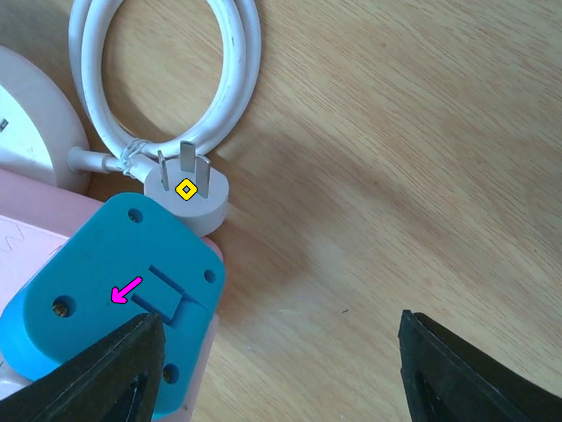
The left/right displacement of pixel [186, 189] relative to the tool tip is 0.039 m left.
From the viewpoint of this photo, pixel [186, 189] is 0.141 m away.
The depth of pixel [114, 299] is 0.100 m.
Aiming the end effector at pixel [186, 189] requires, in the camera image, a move up.
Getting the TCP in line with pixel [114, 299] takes 0.049 m left and 0.004 m up.
